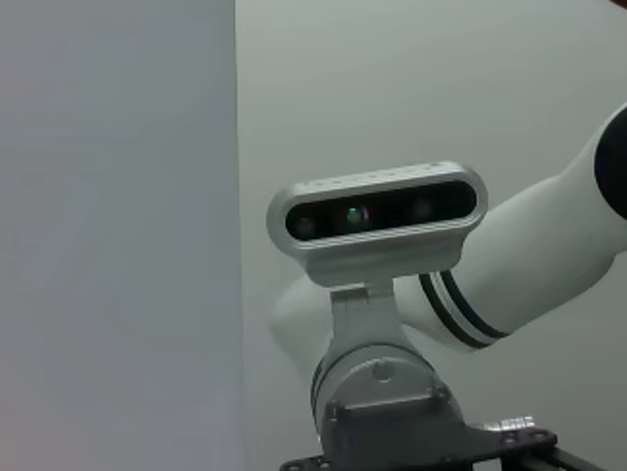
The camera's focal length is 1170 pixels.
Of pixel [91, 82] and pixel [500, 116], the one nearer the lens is pixel [91, 82].
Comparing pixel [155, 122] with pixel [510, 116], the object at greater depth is pixel [510, 116].
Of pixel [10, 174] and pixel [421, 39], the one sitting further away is pixel [421, 39].
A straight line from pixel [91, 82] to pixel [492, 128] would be 0.84 m long.
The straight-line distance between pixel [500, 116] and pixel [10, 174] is 0.88 m.
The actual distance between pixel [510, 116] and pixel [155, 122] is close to 0.83 m.
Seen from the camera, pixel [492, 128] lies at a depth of 1.59 m.
